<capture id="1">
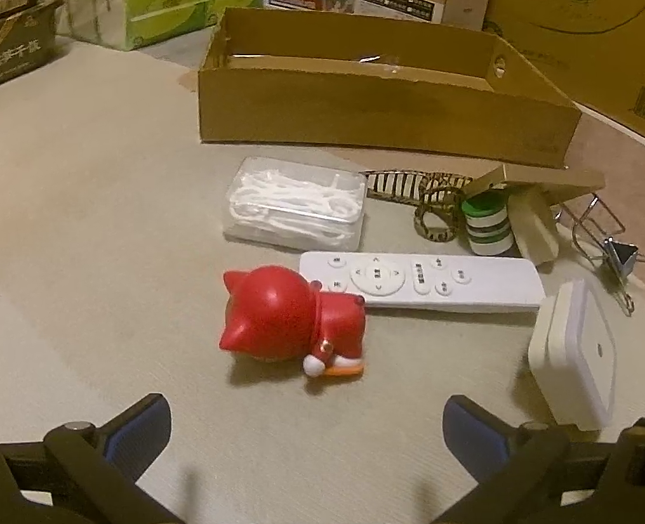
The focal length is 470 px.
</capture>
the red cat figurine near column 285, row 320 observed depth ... 21 cm
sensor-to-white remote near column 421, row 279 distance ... 26 cm
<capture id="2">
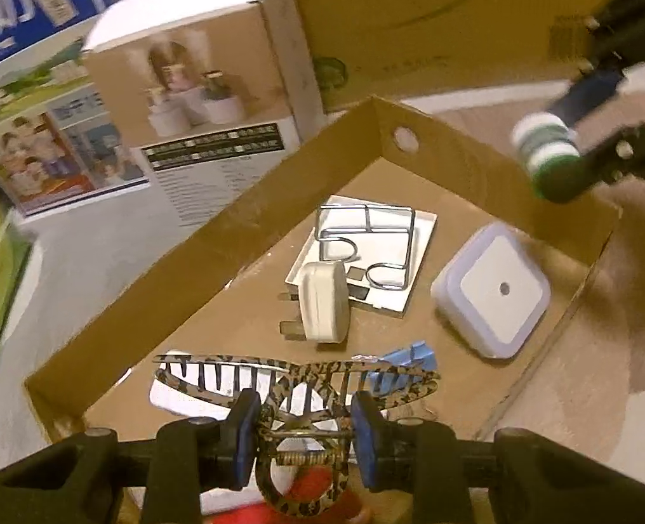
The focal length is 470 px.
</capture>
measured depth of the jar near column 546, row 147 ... 19 cm
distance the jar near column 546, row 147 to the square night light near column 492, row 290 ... 9 cm
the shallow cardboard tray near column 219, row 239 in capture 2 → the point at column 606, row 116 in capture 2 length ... 38 cm
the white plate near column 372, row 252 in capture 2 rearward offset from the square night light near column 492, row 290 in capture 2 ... 8 cm
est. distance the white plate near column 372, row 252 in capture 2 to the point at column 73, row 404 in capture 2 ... 24 cm
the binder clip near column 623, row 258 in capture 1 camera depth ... 28 cm
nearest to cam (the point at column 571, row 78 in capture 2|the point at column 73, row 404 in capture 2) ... the point at column 73, row 404 in capture 2
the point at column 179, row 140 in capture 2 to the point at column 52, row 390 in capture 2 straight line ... 20 cm
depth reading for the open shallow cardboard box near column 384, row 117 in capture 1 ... 36 cm
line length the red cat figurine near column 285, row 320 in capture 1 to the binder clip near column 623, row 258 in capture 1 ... 24 cm
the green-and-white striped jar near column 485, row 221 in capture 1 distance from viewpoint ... 29 cm
